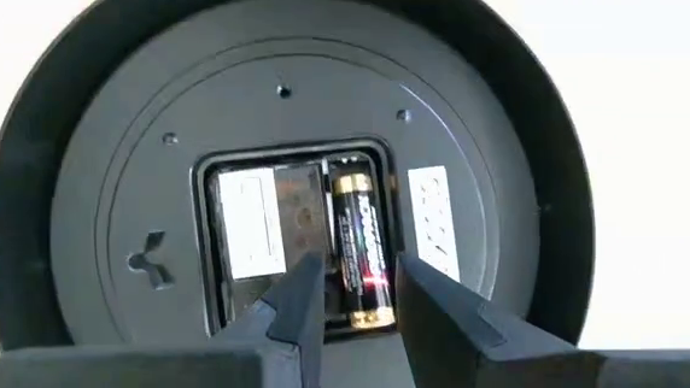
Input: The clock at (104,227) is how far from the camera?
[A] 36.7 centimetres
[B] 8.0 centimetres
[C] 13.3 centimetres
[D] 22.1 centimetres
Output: C
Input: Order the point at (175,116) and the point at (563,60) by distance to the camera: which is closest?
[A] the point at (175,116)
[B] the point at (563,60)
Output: A
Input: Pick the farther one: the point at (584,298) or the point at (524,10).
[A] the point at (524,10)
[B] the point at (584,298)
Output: A
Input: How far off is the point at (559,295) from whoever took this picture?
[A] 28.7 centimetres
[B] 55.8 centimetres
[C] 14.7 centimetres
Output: C
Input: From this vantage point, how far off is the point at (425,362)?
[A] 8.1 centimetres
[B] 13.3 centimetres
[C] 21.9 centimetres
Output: A
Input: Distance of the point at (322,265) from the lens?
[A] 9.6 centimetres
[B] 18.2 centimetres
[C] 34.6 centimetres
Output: A
